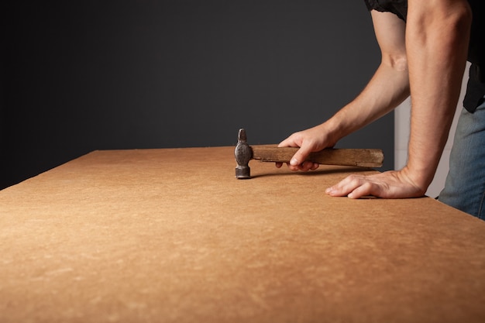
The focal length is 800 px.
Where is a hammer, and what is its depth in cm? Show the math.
Pixel: (288, 153)
Endpoints: (234, 155), (383, 158)
Apparent size = √((383 − 234)² + (158 − 155)²) = 149 px
Physical size ≈ 31.6 cm
Depth = focal length × physical size / apparent size = 800 × 31.6 / 149 = 169.7 cm
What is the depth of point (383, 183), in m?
1.43
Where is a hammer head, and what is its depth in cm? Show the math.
Pixel: (242, 156)
Endpoints: (242, 128), (243, 178)
Apparent size = √((243 − 242)² + (178 − 128)²) = 50 px
Physical size ≈ 10.3 cm
Depth = focal length × physical size / apparent size = 800 × 10.3 / 50 = 164.8 cm
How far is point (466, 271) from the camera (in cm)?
107.1
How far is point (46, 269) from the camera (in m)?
1.10
